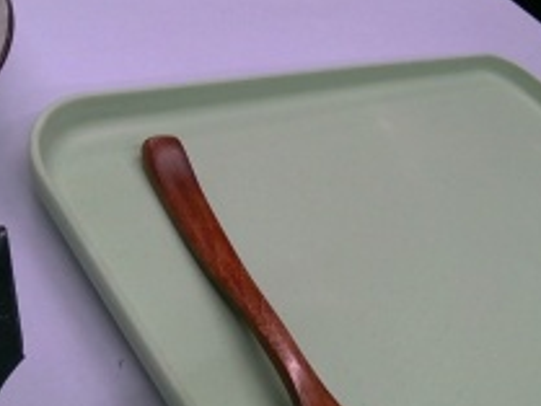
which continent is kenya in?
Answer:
kenya is in africa.
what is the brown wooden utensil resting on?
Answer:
it's resting on a pale green tray.
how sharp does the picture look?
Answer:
a bit soft and low-res
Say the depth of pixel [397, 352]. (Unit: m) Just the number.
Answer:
0.192
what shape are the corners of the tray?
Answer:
the tray's corners are rounded.
